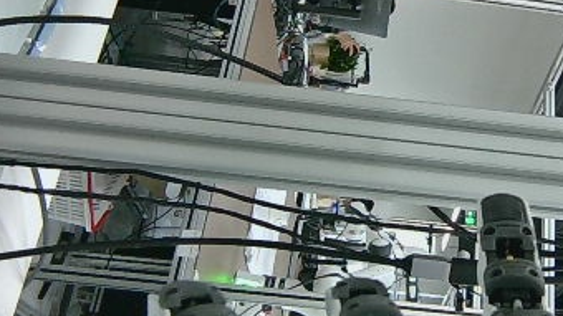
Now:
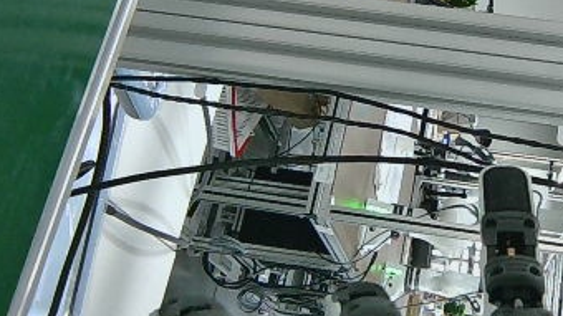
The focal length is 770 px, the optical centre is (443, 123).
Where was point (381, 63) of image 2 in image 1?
[195, 140]
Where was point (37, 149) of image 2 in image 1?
out of view
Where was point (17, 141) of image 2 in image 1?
out of view
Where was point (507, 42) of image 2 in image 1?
[326, 117]
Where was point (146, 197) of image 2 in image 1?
out of view
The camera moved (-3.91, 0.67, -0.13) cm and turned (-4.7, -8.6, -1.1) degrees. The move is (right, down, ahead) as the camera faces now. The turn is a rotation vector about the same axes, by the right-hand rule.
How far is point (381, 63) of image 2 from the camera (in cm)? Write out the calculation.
Match in image 1: (195, 140)
Lens distortion: small
Corrected for the turn = (195, 140) rotated by (4.7, 8.6, 1.1) degrees = (318, 74)
Disparity in x = 318 − 381 = -63 px
Pixels from centre = 318 − 443 = -125 px
Depth = (focal length × move right − pixels from centre × move ahead) ÷ disparity = (770 × (-3.91) − (-125) × (-0.13)) ÷ (-63) = (-3010.7 − 16.25) ÷ (-63) = -3026.95 ÷ (-63) = 48.0 cm
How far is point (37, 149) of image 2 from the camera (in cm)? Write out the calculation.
Match in image 1: out of view, so can't triangulate
Estimated depth ≈ 28.7 cm
